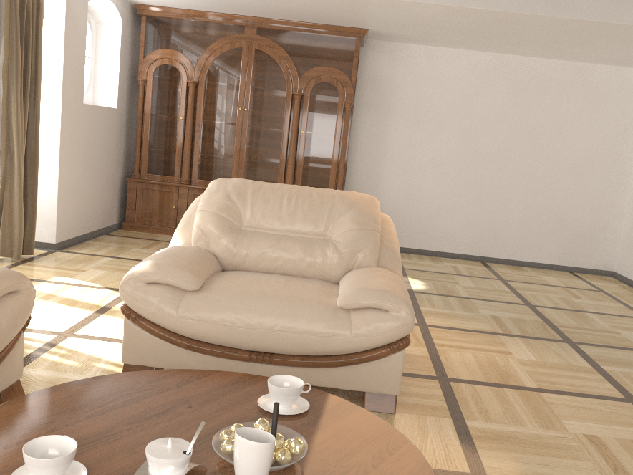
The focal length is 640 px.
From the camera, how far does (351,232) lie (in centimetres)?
326

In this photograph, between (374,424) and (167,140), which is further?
(167,140)

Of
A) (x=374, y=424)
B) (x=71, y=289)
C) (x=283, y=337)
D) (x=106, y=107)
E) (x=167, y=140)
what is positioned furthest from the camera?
(x=167, y=140)

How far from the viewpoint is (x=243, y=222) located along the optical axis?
3332mm

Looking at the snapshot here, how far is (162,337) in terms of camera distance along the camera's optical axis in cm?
280

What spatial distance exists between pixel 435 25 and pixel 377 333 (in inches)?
155

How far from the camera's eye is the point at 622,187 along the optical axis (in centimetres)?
700

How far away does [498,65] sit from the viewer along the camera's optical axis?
271 inches

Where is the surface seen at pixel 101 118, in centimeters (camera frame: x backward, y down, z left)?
(-605, -112, 203)

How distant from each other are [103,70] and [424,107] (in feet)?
11.1

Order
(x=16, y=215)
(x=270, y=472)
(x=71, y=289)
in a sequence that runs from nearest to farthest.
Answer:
(x=270, y=472) < (x=71, y=289) < (x=16, y=215)

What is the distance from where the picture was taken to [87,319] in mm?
3681

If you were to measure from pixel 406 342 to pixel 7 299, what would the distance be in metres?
1.59

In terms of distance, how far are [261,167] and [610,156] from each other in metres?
3.85

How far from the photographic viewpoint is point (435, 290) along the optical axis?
542 cm

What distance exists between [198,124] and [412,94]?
2339mm

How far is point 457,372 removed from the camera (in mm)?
3416

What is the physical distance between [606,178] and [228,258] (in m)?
5.30

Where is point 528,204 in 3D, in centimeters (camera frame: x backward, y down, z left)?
(-709, -37, -238)

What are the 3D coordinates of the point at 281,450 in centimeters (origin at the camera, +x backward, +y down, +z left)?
(-147, 49, 8)

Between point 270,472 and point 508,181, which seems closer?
point 270,472

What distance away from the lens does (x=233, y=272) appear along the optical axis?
3.12m

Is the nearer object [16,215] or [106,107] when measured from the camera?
[16,215]
